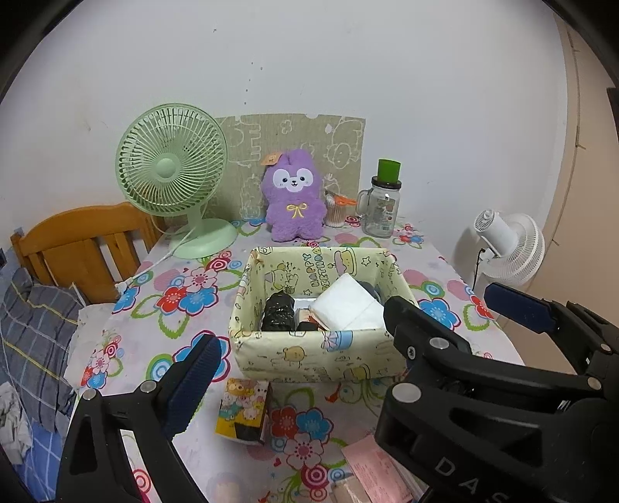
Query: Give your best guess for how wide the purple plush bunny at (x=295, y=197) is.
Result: approx. 127 millimetres
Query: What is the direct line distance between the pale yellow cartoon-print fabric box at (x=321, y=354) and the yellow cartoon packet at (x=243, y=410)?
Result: approx. 105 millimetres
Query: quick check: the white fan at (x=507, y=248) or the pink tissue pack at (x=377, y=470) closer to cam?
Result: the pink tissue pack
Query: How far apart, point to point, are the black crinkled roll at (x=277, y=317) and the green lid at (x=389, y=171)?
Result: approx. 396 millimetres
